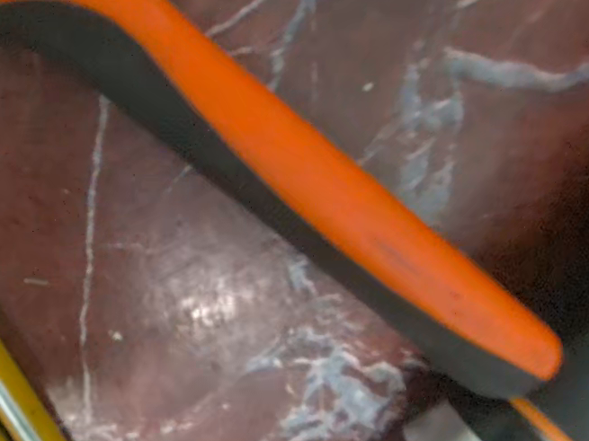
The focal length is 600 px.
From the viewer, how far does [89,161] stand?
0.309 feet

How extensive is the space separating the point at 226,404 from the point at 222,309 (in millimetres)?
19

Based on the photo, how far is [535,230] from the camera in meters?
0.13

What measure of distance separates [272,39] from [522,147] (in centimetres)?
5.0

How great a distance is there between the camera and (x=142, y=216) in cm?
10.1

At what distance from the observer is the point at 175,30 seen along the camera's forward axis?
3.10 inches

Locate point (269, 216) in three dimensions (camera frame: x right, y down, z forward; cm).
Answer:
(-0.4, 0.0, 9.2)

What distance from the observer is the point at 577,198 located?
0.13m

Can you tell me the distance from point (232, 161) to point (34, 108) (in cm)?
3.2

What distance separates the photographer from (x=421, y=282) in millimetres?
97

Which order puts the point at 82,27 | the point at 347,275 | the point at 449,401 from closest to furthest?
the point at 82,27 → the point at 347,275 → the point at 449,401

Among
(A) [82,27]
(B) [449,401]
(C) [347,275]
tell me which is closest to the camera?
(A) [82,27]

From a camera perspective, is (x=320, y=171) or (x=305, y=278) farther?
(x=305, y=278)

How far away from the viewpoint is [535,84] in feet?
0.40

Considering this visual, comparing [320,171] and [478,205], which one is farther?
[478,205]

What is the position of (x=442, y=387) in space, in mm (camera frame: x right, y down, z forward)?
(27, 31, 136)

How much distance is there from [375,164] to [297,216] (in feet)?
0.10

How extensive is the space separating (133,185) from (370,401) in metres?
0.07

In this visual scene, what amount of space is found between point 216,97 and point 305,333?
5.3 cm

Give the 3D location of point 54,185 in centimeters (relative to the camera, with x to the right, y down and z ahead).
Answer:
(-3.8, -0.6, 9.3)

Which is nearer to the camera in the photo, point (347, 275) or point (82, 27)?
point (82, 27)

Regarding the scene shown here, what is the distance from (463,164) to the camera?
122mm

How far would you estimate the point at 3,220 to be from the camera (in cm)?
9.1
